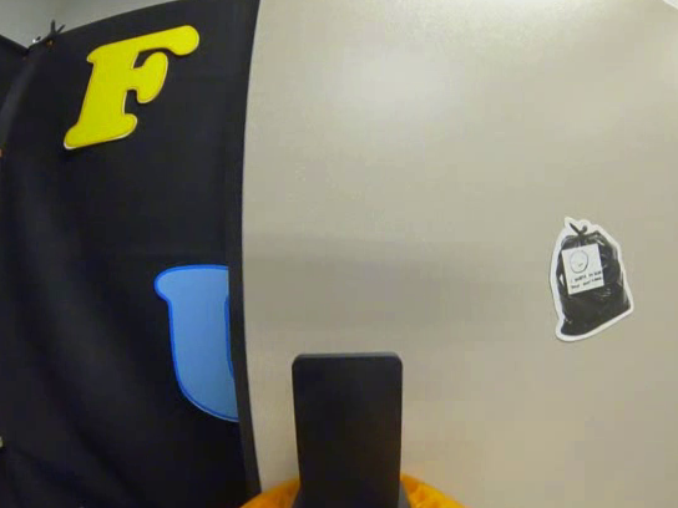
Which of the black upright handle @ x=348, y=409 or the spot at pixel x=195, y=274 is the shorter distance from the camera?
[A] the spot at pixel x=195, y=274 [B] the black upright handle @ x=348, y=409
B
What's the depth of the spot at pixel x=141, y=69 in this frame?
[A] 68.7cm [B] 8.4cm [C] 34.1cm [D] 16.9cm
A
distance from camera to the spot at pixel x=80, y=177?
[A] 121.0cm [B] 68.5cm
B
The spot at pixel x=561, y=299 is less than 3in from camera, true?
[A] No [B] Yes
A
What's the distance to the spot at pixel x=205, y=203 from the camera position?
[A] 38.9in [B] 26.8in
B
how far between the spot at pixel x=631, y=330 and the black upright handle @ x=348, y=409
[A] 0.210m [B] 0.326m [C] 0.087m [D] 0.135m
D
